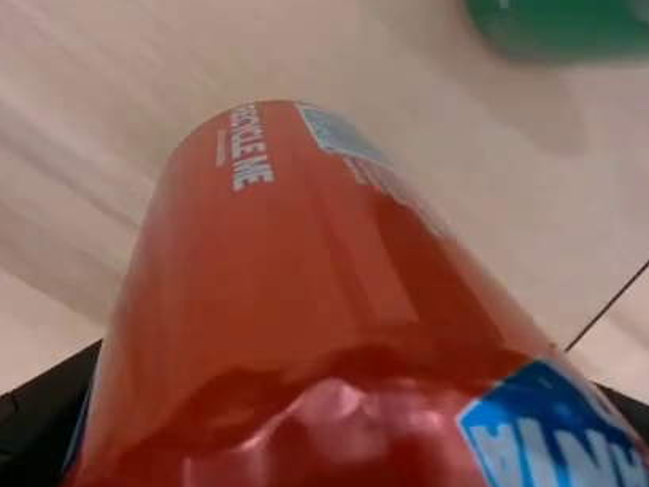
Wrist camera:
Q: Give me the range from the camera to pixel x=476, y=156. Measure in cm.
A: 18.8
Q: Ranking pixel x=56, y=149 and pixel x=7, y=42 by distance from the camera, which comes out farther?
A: pixel x=56, y=149
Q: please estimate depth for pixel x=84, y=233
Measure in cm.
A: 21.6
